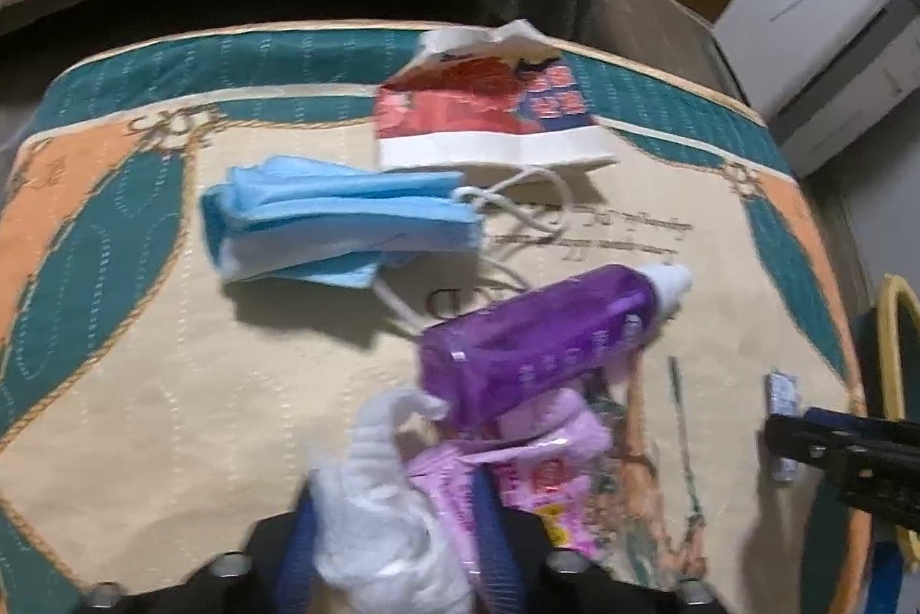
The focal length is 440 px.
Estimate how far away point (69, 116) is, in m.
0.146
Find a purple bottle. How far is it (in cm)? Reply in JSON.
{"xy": [513, 349], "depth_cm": 12.2}
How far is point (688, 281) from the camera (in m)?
0.157
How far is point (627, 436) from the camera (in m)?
0.151
